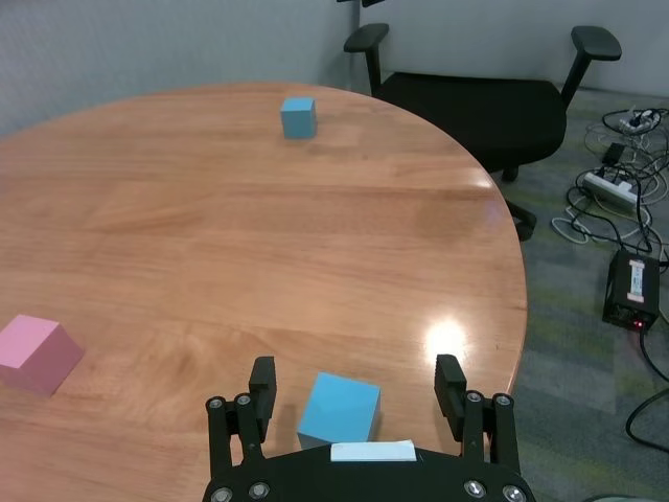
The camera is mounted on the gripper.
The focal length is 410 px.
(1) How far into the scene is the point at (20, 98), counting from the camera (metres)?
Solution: About 0.502m.
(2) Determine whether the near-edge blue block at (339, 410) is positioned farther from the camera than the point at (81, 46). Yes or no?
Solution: No.
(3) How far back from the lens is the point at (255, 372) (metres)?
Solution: The camera is 0.162m from the point at (255, 372).
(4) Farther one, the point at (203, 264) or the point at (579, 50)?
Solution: The farther one is the point at (579, 50).
